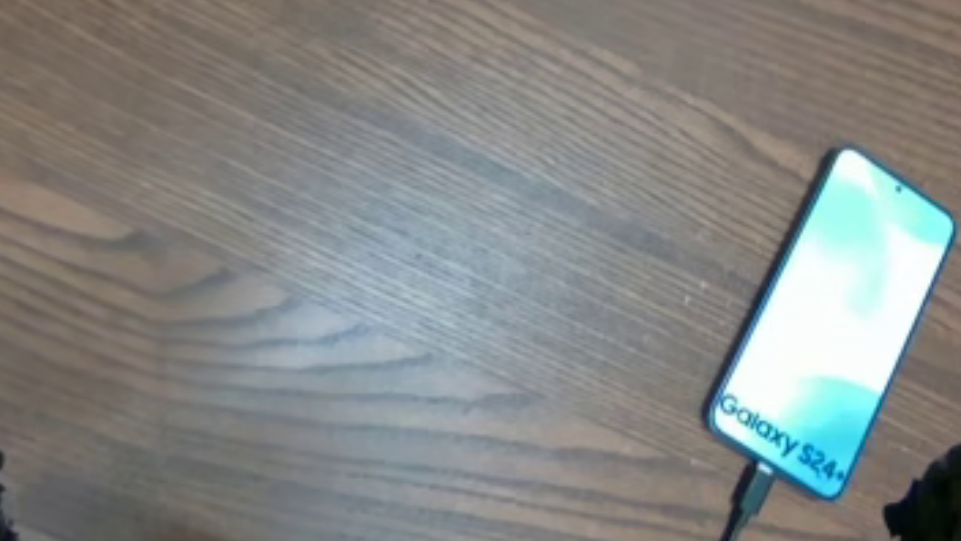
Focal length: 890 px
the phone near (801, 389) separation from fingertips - 14 inches
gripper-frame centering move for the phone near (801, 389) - 7 inches right, then 8 inches down
